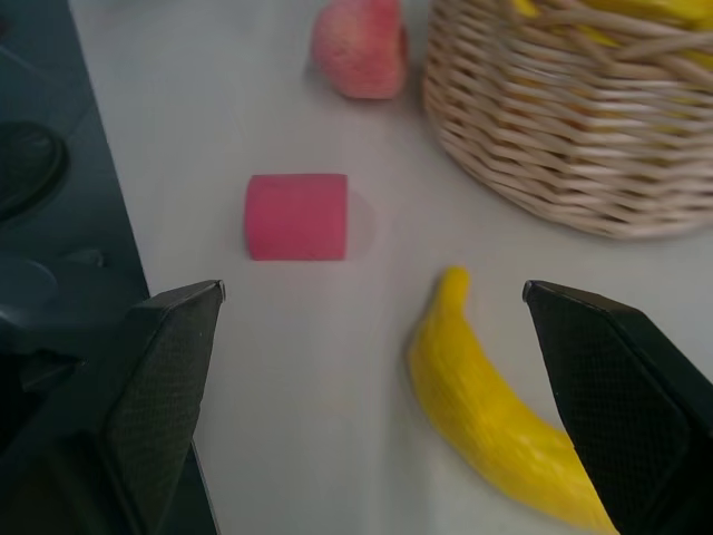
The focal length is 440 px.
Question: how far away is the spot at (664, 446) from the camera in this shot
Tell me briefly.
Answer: Close to 6.1 cm.

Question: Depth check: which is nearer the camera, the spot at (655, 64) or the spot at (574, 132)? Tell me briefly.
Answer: The spot at (655, 64) sits closer.

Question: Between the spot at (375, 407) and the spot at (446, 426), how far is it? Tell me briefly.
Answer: About 3.3 cm apart.

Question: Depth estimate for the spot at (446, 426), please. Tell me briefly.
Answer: Around 16.3 cm.

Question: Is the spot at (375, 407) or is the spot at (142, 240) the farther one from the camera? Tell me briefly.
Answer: The spot at (142, 240), it's more distant.

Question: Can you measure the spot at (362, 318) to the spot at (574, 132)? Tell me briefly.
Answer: approx 12.2 cm

